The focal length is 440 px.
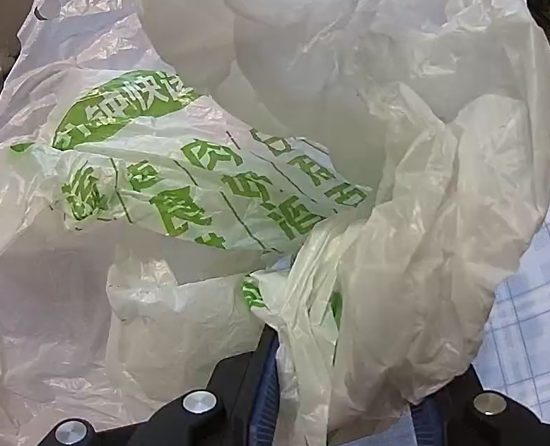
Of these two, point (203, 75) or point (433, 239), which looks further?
point (203, 75)

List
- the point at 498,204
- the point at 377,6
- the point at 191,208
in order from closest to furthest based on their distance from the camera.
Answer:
1. the point at 498,204
2. the point at 377,6
3. the point at 191,208

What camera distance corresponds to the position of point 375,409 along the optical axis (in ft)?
0.27

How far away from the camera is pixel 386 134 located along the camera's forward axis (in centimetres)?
8.8

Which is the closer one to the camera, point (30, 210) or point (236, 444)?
point (236, 444)

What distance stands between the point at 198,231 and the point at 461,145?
7.0 cm

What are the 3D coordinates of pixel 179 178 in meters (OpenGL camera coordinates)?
(-0.026, 0.012, -0.117)

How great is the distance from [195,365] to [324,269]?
0.04 m

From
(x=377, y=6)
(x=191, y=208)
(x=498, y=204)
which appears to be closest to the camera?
(x=498, y=204)

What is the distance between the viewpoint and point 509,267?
6.6 cm

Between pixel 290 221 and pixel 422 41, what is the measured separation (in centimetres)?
5.5

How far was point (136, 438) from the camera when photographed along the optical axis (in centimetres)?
7.3

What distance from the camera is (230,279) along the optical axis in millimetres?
109

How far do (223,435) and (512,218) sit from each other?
65mm

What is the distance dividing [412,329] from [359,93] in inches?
2.01

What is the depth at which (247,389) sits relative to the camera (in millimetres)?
82

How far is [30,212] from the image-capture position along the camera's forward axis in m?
0.12

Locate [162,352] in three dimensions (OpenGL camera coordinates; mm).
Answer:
(-31, -34, -111)

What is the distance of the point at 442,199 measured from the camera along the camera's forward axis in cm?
7.2

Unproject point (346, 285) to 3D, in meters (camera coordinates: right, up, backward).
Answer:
(0.014, -0.012, -0.084)

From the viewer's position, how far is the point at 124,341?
11.5cm

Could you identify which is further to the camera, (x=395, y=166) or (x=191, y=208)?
(x=191, y=208)
